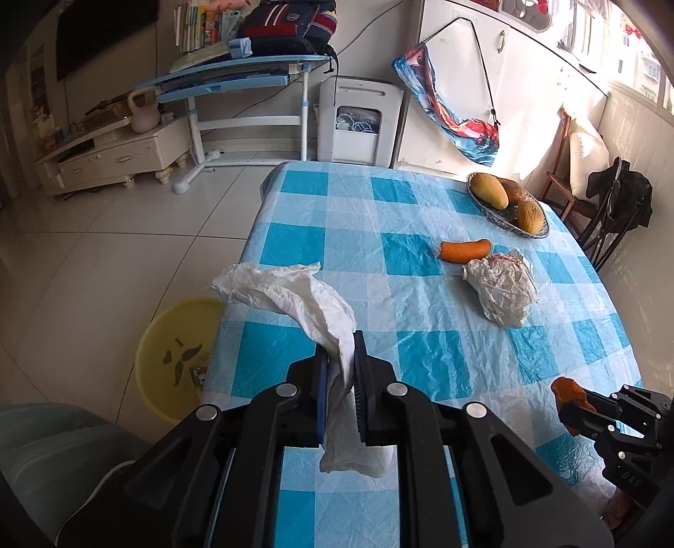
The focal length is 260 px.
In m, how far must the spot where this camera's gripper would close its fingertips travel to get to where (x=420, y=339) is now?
0.085

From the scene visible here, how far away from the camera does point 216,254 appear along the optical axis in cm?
81.5

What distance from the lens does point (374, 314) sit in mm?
198

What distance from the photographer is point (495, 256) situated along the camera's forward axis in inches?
8.48

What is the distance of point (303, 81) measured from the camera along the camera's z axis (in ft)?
2.911

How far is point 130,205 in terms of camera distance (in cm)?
99.8

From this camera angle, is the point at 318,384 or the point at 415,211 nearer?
the point at 318,384

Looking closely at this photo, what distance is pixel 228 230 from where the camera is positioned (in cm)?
89.7

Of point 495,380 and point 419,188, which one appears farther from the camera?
point 419,188

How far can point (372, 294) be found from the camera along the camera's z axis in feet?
0.688

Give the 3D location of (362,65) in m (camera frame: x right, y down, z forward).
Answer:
(0.135, -1.039, 0.982)

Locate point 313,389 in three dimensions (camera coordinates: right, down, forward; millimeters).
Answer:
(-7, 38, 79)

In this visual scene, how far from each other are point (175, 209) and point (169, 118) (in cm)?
57.9

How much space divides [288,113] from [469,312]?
1361 millimetres

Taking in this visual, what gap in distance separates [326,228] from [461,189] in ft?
0.764

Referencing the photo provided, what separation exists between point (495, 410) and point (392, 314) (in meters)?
0.114

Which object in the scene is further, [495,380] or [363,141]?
[363,141]

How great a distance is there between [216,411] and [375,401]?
49 millimetres

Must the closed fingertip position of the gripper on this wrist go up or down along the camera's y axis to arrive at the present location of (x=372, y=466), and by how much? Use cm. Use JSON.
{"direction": "down", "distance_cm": 4.5}

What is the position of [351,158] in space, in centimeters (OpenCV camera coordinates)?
(7.7, -56.1, 117.5)

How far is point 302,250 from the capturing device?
9.25 inches

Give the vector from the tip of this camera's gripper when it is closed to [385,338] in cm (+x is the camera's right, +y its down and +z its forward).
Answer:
(3.7, 1.2, 5.3)

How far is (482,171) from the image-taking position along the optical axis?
113.2 cm

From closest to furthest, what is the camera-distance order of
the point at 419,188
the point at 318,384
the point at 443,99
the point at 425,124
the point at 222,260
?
the point at 318,384
the point at 419,188
the point at 222,260
the point at 443,99
the point at 425,124

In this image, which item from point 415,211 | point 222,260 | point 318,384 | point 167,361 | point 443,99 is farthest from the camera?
point 443,99

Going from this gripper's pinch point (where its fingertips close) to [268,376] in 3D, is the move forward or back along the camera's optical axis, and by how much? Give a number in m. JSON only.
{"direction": "forward", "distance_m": 0.027}

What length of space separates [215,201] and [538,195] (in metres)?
1.735
